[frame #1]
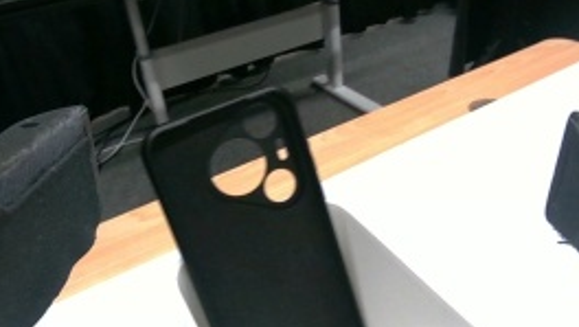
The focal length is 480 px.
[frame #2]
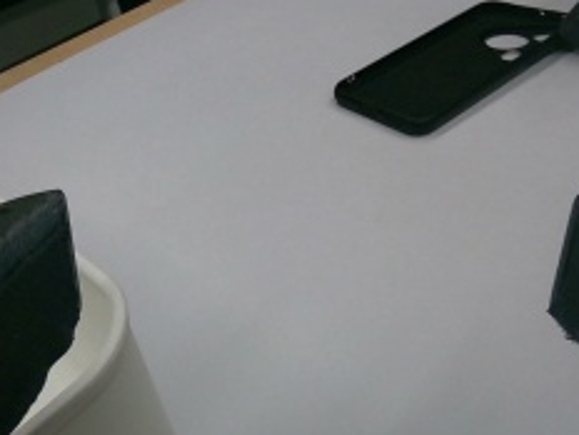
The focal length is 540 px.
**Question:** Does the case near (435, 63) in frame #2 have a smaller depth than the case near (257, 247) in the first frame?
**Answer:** no

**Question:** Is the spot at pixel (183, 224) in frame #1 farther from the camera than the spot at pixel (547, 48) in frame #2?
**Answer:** no

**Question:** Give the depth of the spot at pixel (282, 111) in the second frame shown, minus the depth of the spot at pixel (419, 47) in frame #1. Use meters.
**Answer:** -1.963 metres

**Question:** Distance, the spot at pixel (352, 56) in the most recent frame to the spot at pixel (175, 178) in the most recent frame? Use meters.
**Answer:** approx. 0.178 metres

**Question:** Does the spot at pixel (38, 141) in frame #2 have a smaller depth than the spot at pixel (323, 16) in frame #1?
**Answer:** yes

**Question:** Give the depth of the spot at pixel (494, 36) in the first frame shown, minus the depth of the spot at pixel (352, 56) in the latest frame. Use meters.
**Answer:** 1.135 metres

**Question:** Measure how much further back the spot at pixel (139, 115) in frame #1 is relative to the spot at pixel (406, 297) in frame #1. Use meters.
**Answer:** approx. 1.846 metres

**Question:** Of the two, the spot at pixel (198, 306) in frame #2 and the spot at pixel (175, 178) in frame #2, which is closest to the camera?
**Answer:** the spot at pixel (198, 306) in frame #2

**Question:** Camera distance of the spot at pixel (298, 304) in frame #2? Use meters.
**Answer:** approx. 0.231 metres

